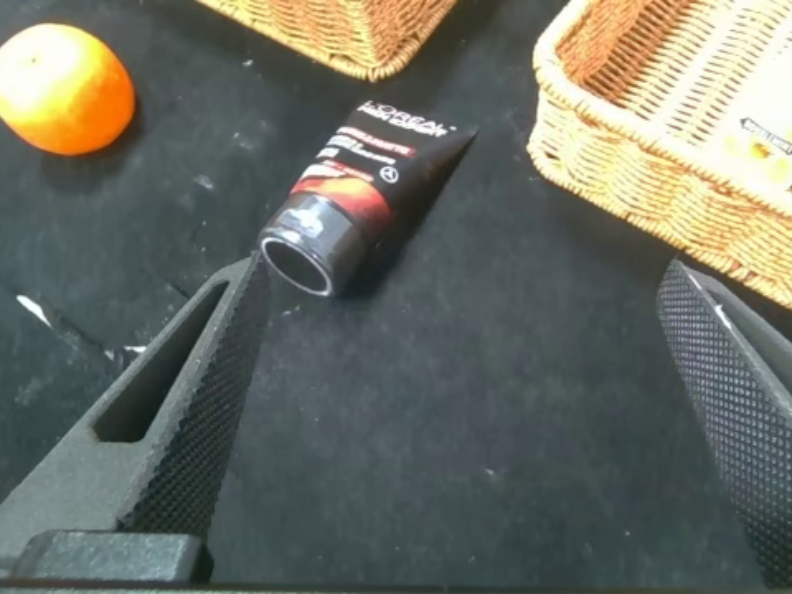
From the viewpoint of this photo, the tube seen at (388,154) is 28.2 cm away.
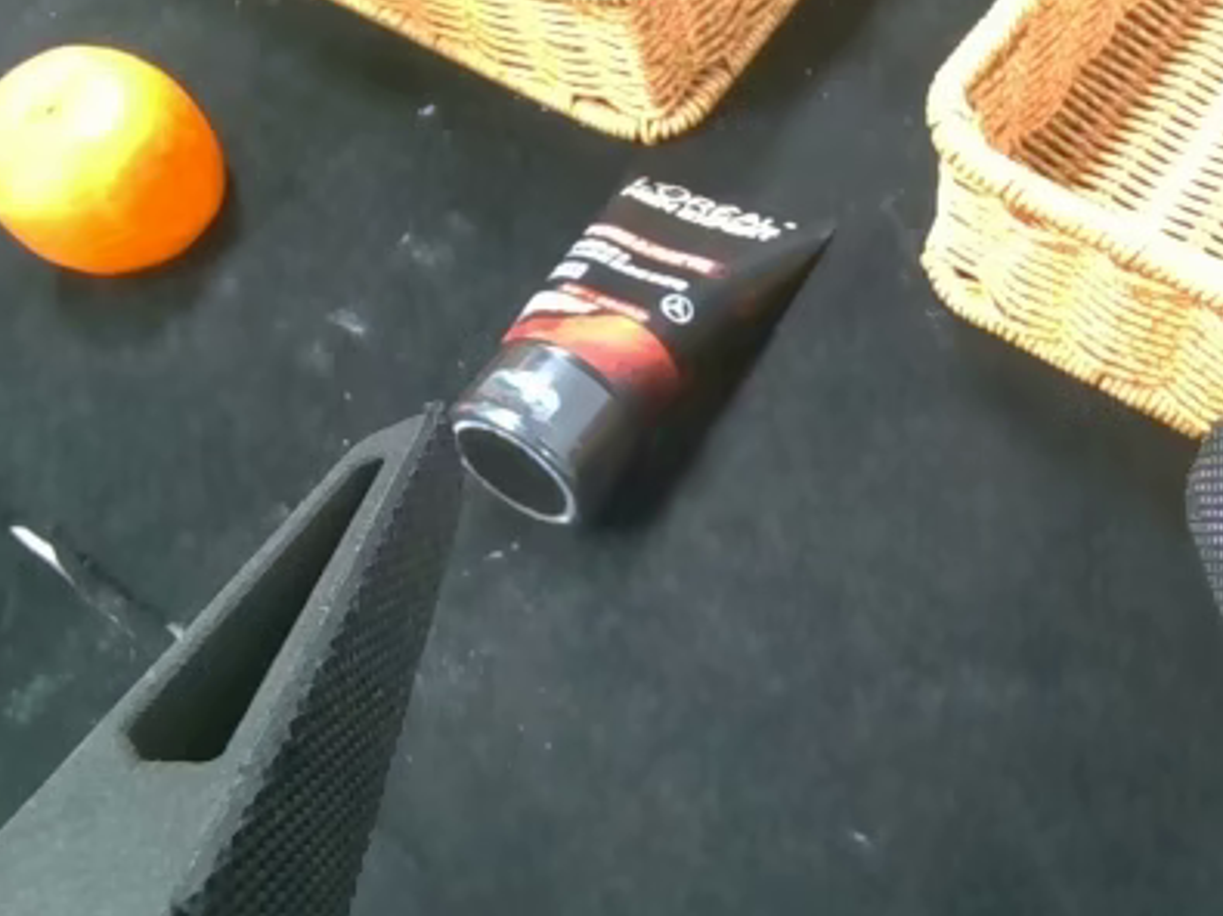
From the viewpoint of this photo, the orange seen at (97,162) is 32.3 cm away.
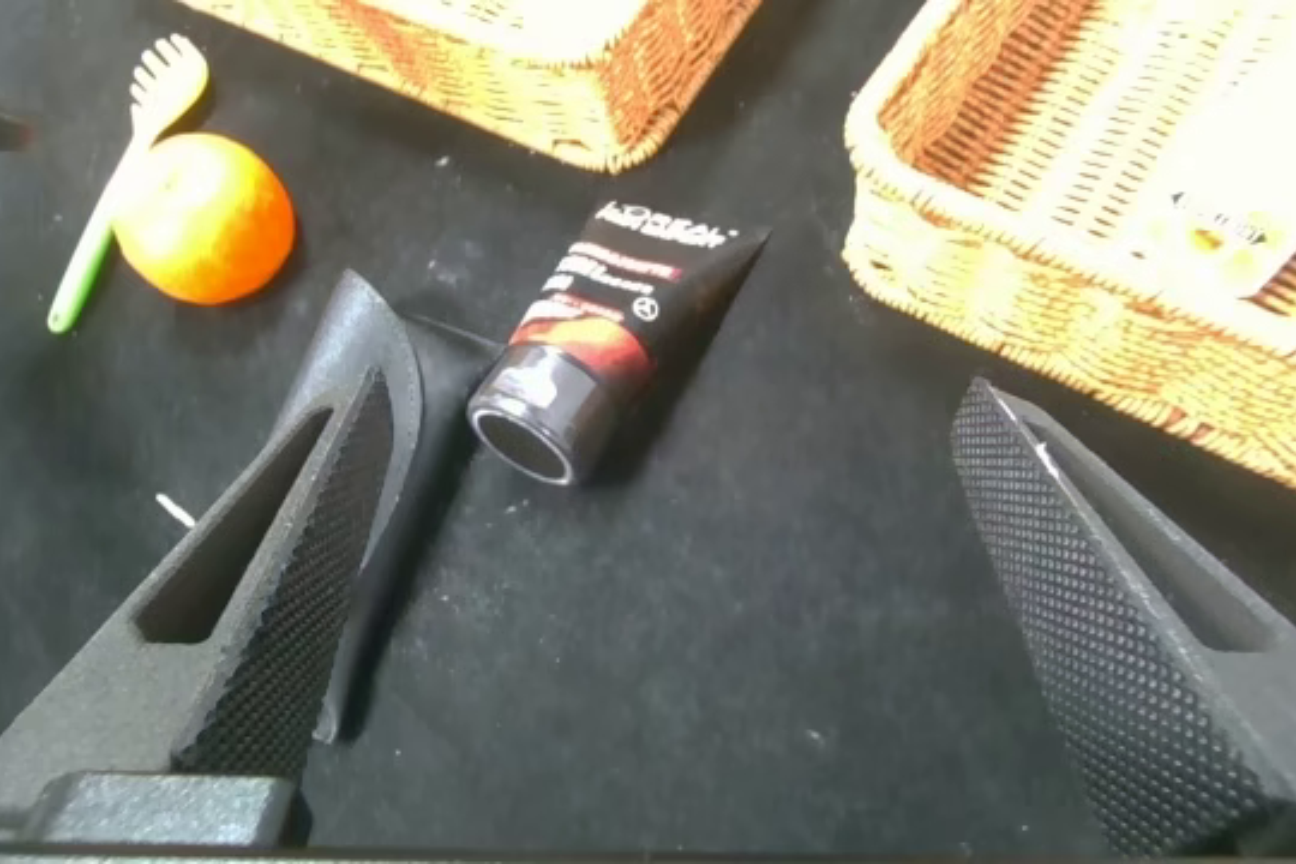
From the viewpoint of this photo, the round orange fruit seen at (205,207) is 33.4 cm away.
